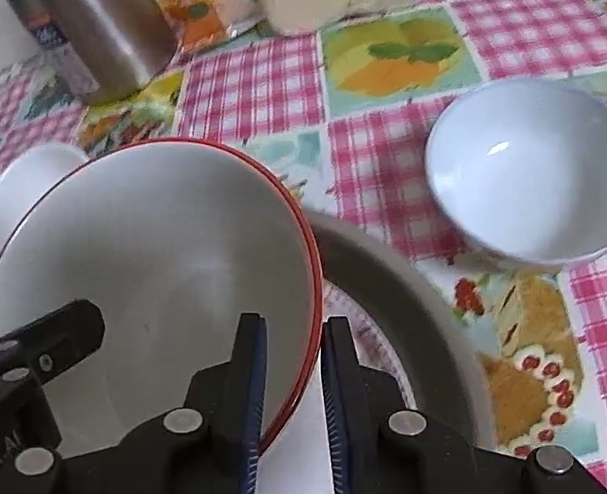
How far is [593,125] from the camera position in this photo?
22.4 cm

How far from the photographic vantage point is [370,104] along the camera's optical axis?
0.335m

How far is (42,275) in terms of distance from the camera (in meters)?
0.154

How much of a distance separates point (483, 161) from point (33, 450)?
0.247 m

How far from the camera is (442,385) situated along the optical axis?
169mm

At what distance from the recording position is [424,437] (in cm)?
7.8

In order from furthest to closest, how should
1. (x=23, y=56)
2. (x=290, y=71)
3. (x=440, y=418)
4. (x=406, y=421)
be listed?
(x=23, y=56), (x=290, y=71), (x=440, y=418), (x=406, y=421)

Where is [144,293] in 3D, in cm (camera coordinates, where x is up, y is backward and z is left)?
(-1.9, -18.0, 6.1)

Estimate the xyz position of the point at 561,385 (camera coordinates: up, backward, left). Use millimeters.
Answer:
(-70, -206, -125)

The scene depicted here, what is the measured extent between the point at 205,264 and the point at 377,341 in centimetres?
7.3

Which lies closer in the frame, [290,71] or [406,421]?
[406,421]

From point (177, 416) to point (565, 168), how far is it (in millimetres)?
246

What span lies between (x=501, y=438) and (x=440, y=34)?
0.984 ft

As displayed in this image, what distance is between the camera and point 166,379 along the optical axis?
0.170 metres

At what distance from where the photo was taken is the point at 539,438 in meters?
0.197

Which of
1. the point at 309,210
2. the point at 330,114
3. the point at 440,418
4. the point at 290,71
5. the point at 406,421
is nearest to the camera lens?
the point at 406,421

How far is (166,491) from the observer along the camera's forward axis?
6.5 centimetres

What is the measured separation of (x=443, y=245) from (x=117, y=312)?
0.577 feet

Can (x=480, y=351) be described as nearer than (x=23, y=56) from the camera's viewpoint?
Yes

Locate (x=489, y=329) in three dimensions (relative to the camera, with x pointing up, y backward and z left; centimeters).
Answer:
(-4.3, -23.3, -9.4)

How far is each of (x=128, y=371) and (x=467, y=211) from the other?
17.9 cm

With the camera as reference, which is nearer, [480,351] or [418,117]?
[480,351]

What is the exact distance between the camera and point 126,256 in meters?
0.173
